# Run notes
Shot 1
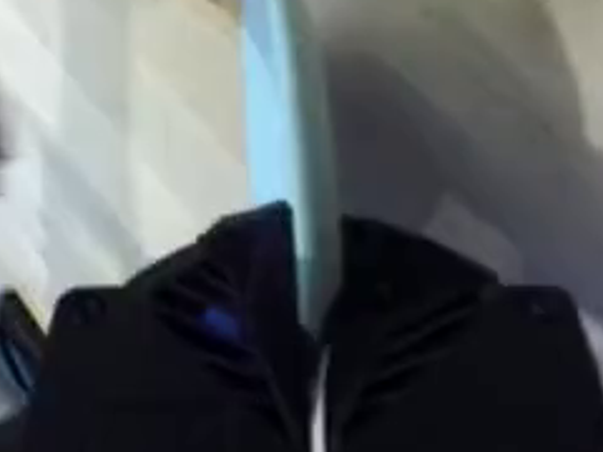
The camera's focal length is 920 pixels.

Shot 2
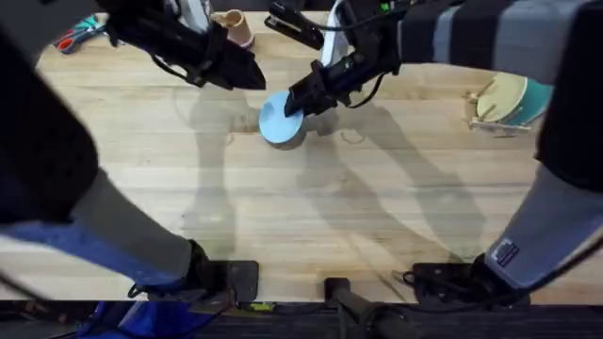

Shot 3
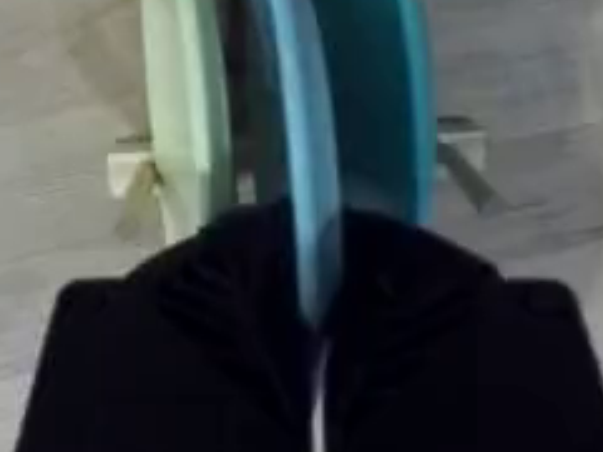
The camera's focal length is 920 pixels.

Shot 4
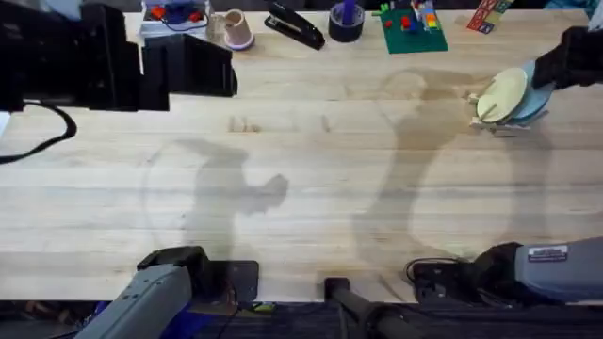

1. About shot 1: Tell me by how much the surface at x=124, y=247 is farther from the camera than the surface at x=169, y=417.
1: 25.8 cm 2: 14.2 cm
1
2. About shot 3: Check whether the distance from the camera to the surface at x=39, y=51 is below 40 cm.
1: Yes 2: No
1
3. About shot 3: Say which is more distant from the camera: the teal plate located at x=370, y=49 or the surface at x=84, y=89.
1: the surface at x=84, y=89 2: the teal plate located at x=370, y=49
1
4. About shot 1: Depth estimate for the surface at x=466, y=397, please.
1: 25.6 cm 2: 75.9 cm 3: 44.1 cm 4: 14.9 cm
4
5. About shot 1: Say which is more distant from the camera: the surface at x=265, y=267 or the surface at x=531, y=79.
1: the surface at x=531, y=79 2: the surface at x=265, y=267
1
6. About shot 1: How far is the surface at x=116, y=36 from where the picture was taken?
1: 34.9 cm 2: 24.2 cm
1
